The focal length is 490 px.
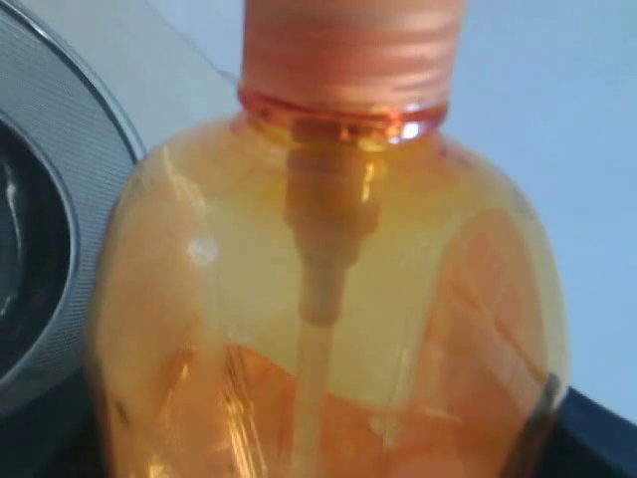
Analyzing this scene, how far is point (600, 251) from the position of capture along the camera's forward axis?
44.6cm

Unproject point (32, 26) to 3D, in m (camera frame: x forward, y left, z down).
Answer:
(0.214, 0.123, -0.083)

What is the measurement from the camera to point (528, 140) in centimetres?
40.8

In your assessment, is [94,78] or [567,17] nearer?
[94,78]

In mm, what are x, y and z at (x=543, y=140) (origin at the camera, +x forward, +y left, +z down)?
(405, -185, -63)

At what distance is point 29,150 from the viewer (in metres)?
0.182

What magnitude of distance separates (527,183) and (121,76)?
33.7 cm

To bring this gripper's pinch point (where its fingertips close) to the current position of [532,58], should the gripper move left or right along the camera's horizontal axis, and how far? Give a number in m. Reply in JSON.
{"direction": "right", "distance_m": 0.163}

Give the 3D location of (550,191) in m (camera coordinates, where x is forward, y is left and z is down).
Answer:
(0.428, -0.202, -0.023)

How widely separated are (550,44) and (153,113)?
292 millimetres

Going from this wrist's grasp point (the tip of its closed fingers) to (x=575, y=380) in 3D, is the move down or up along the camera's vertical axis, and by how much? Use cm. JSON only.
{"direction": "down", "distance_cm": 14.7}

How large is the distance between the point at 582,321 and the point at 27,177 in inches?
19.76

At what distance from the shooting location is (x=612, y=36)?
351 mm

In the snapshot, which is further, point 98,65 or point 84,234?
point 98,65

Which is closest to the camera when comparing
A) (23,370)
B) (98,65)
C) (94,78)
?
(23,370)

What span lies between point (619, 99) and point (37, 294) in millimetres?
399

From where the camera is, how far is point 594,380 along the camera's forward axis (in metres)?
0.537

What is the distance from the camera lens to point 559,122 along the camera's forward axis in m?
0.394

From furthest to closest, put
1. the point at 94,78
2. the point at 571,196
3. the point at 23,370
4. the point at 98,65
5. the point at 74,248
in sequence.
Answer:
the point at 571,196 → the point at 98,65 → the point at 94,78 → the point at 74,248 → the point at 23,370

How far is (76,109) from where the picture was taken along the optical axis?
0.208 meters

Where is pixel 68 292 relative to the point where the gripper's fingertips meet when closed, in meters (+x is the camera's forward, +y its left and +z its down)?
(0.045, 0.083, -0.007)

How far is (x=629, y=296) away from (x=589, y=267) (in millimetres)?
49

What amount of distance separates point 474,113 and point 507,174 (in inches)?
2.54

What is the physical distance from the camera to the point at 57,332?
0.514 ft

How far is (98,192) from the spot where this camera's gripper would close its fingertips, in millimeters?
120

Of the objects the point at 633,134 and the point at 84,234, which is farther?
the point at 633,134

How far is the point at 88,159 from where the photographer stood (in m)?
0.199
